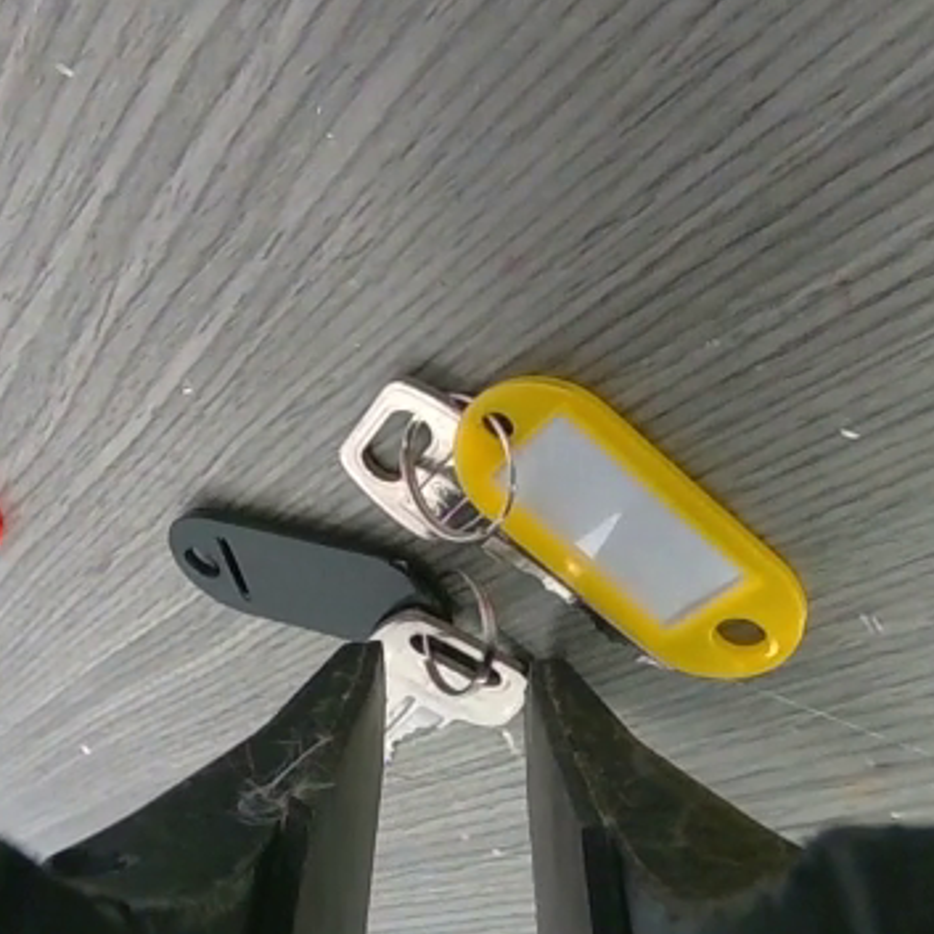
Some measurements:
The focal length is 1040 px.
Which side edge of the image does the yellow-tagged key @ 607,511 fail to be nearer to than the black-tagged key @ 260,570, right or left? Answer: Left
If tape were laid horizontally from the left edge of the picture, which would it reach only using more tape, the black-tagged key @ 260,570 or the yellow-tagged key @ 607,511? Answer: The yellow-tagged key
